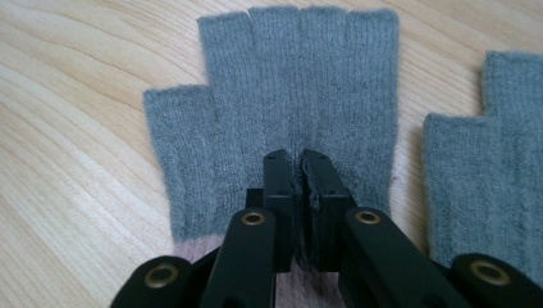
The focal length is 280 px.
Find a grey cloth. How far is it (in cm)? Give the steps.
Position in the image: (299, 94)
Opposite edges: (151, 134), (395, 98)
Apparent span = sqrt((395 - 151)**2 + (134 - 98)**2) = 247 px
Actual span ~ 9.9 cm
Depth = focal length * actual span / apparent span = 280 * 9.9 / 247 = 11.2 cm
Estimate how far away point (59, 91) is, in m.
0.137
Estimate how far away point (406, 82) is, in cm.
12.9
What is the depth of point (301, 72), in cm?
11.3
